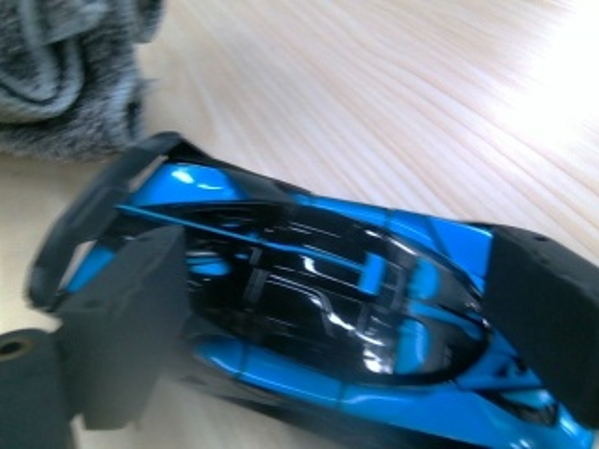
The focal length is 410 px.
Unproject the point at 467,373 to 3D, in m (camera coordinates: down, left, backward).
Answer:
(0.030, -0.033, -0.081)

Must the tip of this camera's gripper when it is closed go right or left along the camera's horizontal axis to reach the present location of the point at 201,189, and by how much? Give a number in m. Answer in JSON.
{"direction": "left", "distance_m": 0.039}

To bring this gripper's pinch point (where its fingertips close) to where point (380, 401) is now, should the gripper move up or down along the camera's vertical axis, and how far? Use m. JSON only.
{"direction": "down", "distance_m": 0.026}

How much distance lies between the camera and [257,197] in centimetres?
11.6

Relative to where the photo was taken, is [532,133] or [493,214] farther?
[532,133]

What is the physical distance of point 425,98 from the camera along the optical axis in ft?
0.635

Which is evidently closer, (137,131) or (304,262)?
(304,262)

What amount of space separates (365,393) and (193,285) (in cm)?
4.4

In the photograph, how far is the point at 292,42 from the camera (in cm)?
23.1

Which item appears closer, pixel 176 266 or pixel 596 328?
pixel 596 328

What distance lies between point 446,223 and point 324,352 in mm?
46

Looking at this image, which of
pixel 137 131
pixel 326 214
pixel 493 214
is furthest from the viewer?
pixel 137 131

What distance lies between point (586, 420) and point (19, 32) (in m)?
0.171

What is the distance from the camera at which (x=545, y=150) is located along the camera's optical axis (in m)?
0.168

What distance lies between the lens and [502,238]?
0.082 m

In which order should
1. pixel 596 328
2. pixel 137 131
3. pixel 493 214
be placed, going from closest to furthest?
pixel 596 328, pixel 493 214, pixel 137 131

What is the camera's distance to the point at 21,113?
0.447 feet

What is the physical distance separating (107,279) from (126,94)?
0.105 m

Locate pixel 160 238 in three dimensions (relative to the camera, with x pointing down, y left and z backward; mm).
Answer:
(3, 28, -81)

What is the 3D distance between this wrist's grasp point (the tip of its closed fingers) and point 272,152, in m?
0.077

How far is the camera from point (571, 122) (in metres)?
0.178

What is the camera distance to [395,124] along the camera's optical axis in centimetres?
18.2

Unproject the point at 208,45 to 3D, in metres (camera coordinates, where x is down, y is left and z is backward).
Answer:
(-0.103, 0.052, -0.233)

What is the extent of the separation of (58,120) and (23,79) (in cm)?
1.9

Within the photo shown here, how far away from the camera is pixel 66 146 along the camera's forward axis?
6.01 inches

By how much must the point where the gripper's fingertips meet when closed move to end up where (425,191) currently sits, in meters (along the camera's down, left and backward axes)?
(-0.021, -0.040, -0.045)

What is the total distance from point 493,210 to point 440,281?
7.2 cm
